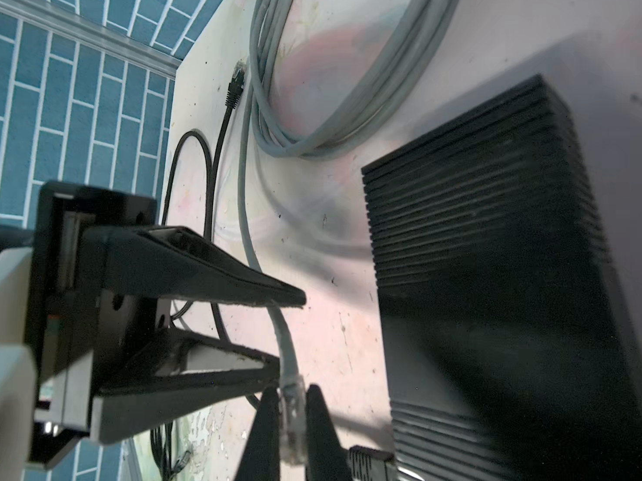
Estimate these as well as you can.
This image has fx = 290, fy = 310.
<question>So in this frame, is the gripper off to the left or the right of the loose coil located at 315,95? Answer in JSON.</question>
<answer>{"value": "left"}</answer>
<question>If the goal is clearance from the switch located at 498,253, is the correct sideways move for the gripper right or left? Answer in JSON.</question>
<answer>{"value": "left"}</answer>
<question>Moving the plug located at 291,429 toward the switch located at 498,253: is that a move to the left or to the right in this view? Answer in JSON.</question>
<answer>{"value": "right"}</answer>
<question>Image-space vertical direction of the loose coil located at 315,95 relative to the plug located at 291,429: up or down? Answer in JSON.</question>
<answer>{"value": "up"}</answer>
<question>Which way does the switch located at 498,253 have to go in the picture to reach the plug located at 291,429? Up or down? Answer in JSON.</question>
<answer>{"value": "down"}</answer>
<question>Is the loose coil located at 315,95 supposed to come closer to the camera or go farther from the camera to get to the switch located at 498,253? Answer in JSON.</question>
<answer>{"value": "closer"}</answer>
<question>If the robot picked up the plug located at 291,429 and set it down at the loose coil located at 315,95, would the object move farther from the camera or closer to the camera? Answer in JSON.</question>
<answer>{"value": "farther"}</answer>
